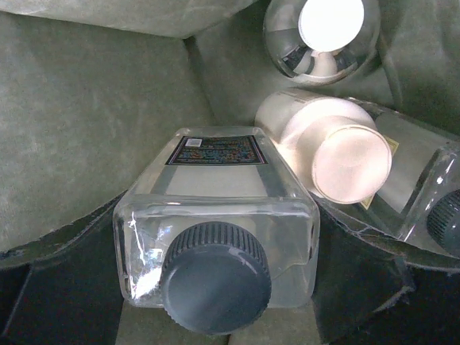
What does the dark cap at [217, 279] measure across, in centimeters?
3.1cm

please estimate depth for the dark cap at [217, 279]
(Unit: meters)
0.087m

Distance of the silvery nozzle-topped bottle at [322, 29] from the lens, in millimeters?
154mm

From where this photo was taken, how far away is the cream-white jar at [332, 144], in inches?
6.8in

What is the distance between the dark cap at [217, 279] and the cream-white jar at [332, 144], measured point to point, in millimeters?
115mm

